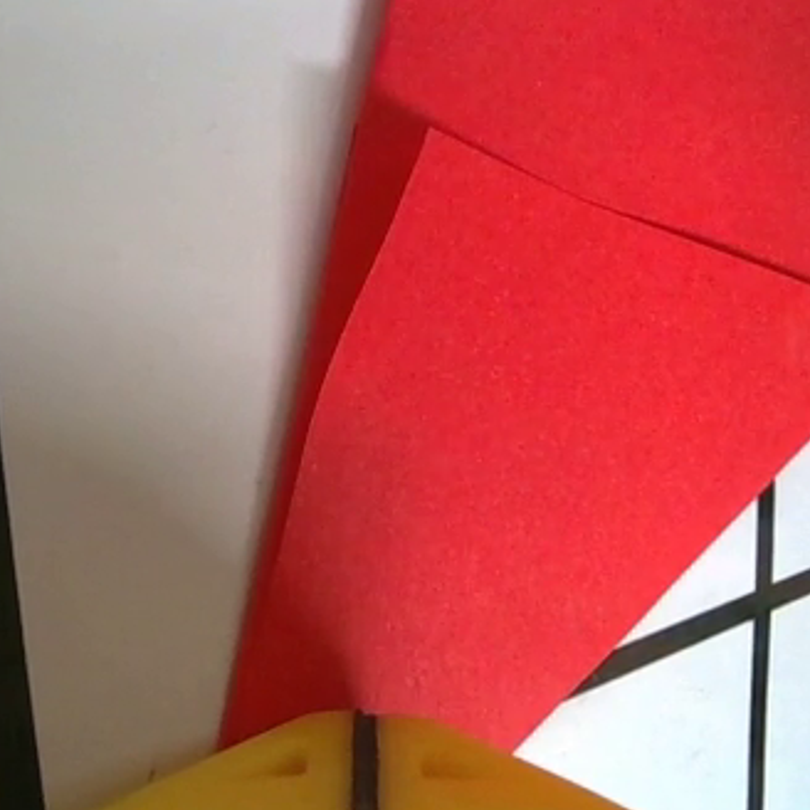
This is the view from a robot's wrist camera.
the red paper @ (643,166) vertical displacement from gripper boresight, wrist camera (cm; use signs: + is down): -5
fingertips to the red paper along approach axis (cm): 4
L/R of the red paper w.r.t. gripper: right
